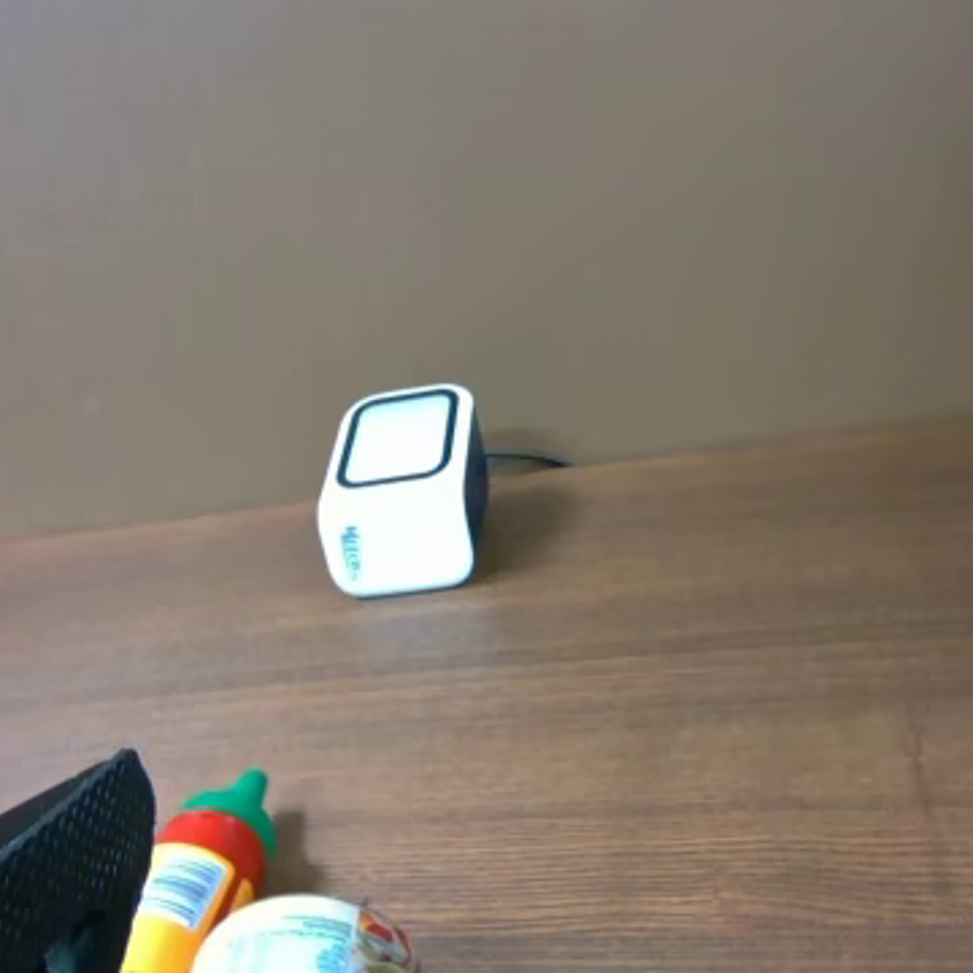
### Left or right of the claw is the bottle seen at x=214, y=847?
left

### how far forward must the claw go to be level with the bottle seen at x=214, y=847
0.154 m

